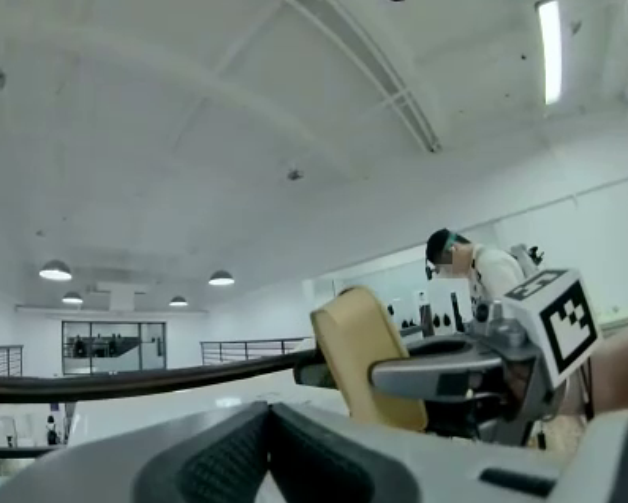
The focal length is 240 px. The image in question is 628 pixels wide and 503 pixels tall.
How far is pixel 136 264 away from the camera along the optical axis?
493.4cm

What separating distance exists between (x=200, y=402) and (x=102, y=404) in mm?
197

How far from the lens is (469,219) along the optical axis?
3252mm

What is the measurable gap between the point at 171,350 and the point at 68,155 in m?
5.143

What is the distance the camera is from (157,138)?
252.4 centimetres

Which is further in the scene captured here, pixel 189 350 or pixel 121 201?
pixel 189 350

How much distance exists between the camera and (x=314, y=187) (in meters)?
4.331

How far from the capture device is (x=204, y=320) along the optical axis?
221.16 inches

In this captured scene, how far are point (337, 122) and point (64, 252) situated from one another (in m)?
5.868

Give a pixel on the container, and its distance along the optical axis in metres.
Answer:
[361, 356], 0.194 metres

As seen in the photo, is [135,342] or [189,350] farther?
[189,350]

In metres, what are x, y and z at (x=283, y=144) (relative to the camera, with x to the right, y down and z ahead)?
(-0.386, -1.502, 3.236)

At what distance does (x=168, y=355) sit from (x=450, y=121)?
7.540 m

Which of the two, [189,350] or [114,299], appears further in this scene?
[189,350]

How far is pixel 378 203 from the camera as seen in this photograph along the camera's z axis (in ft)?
13.239

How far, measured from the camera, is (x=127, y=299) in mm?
4673

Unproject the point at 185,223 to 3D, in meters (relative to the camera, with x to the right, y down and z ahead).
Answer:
(-2.489, -0.602, 4.276)

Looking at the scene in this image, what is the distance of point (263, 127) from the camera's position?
9.464 ft
